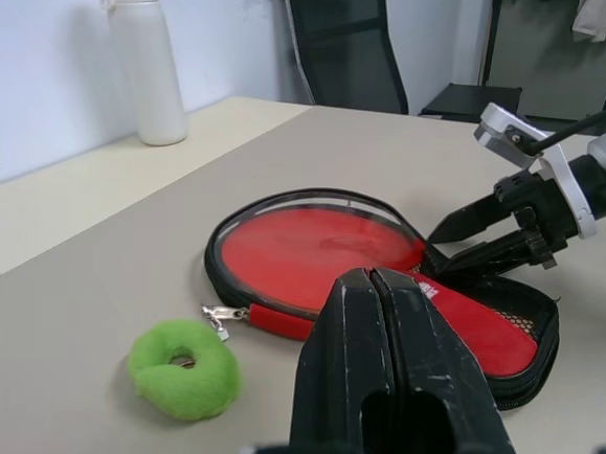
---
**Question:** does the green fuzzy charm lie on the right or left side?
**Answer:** Left.

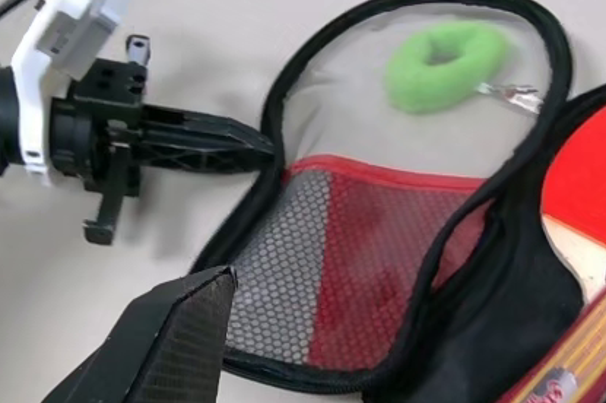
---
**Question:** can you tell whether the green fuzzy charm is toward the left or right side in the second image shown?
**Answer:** Right.

